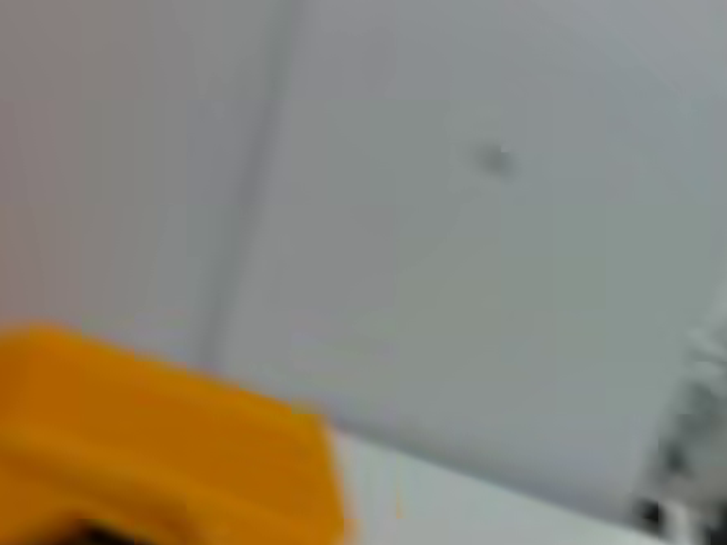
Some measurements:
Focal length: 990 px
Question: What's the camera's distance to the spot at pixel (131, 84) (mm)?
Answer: 644 mm.

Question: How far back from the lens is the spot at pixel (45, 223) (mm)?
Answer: 597 mm.

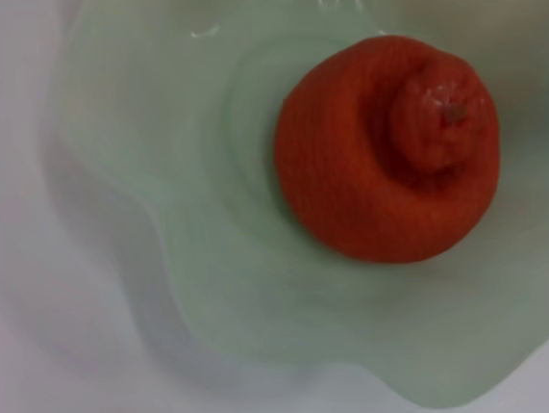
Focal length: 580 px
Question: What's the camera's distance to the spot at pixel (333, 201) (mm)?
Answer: 205 mm.

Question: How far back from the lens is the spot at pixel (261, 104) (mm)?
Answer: 246 mm.

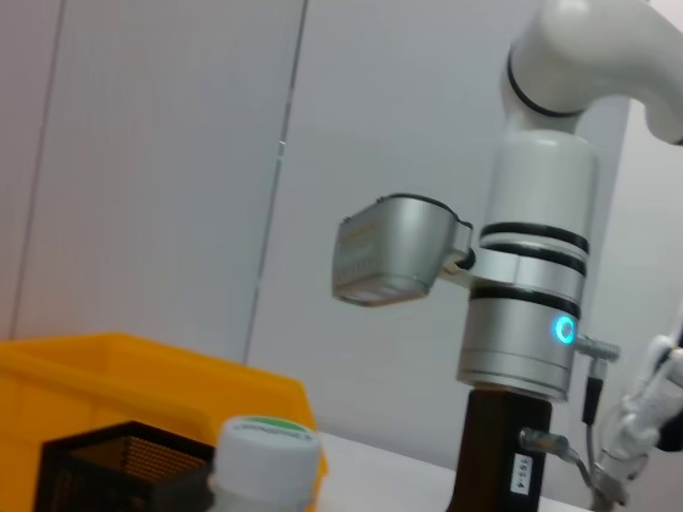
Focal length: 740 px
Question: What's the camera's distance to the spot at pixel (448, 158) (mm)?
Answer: 879 mm.

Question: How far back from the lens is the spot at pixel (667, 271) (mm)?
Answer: 2386 mm.

